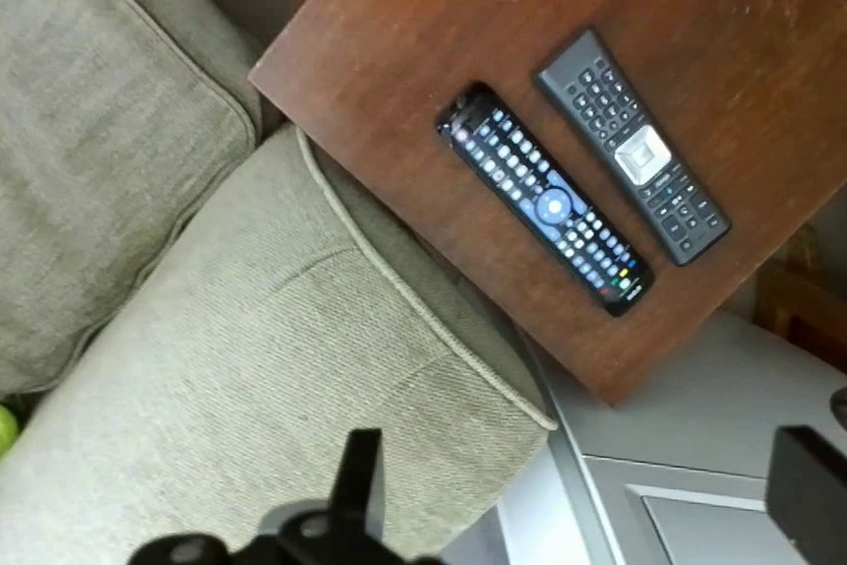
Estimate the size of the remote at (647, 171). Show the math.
Physical size ≈ 19.1 cm
Opposite edges: (562, 51), (704, 250)
Size in pixels = √((704 − 562)² + (250 − 51)²) = 244 px
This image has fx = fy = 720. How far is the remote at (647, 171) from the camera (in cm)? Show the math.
Depth = focal length × physical size / size in pixels = 720 × 19.1 / 244 = 56.4 cm
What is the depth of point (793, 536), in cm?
15.0
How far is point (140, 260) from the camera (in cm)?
69.0
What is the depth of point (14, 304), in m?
0.68
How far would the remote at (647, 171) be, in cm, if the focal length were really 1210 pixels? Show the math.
Depth = focal length × physical size / size in pixels = 1210 × 19.1 / 244 = 94.7 cm
